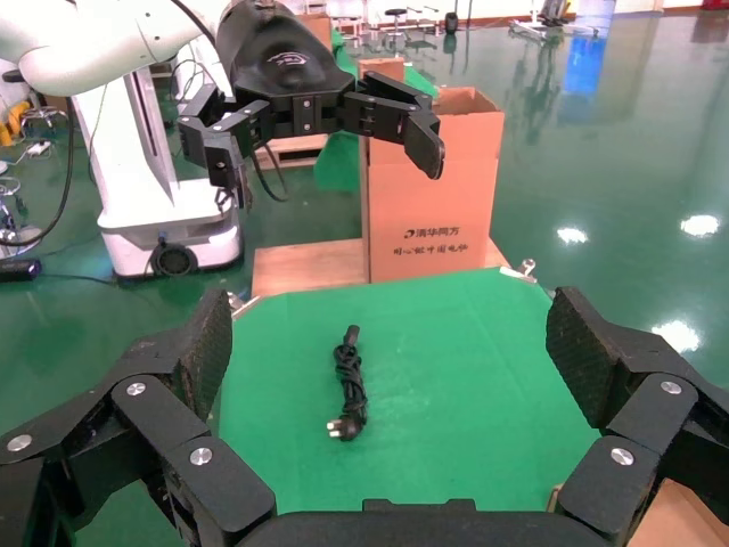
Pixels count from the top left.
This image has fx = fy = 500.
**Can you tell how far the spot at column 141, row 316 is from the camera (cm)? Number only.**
98

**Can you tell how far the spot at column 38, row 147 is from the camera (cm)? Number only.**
192

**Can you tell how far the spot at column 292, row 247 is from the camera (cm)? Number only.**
112

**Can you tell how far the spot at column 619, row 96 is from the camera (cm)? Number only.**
218

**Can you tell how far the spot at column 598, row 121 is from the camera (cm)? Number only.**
189

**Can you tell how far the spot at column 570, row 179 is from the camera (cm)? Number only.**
144

